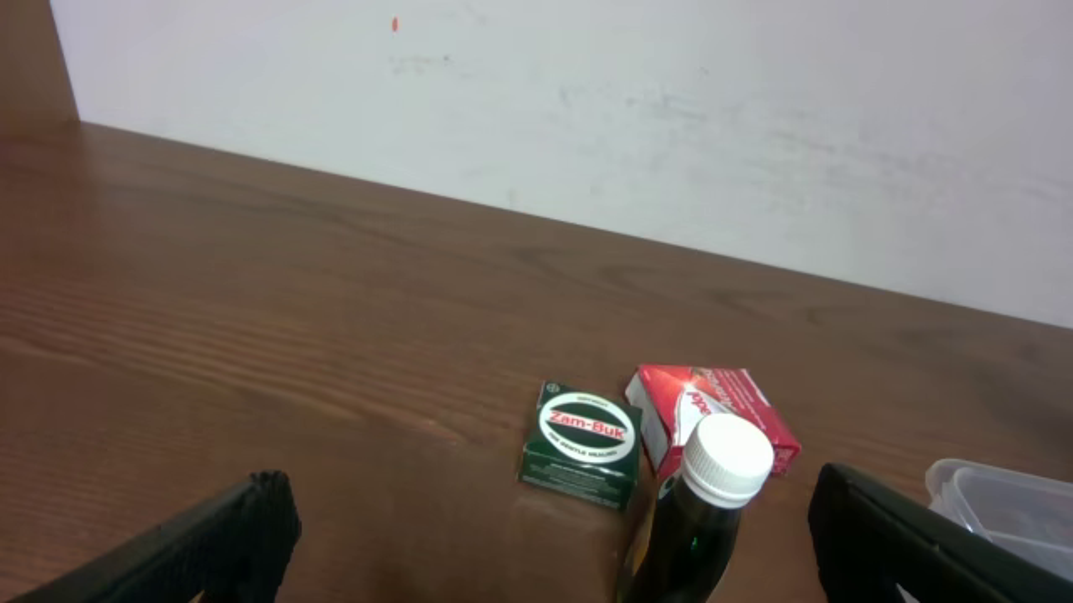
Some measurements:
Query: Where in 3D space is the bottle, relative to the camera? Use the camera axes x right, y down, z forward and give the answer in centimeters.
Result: 5.3, 9.4, 20.4
